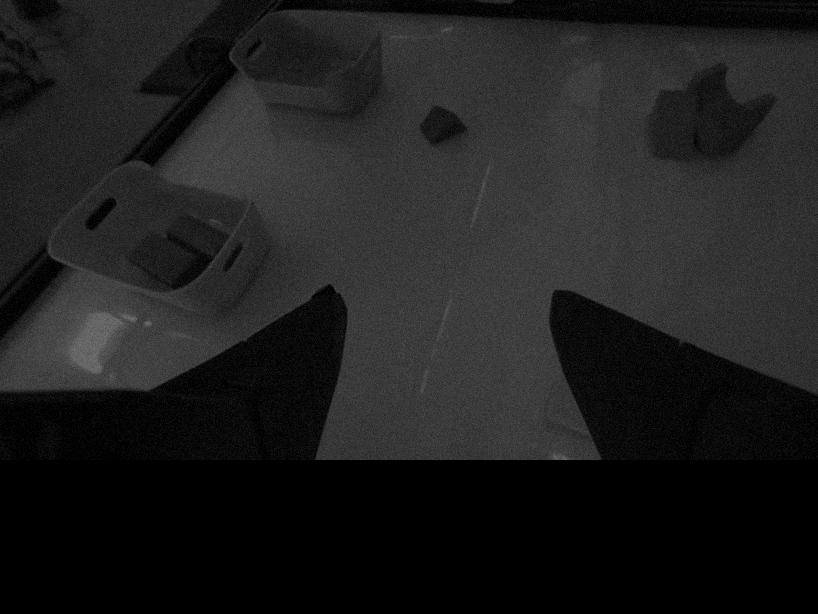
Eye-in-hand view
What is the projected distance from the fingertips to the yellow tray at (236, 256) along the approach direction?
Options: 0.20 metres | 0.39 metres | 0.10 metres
0.20 metres
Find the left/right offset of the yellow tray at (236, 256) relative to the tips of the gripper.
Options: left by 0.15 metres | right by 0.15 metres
left by 0.15 metres
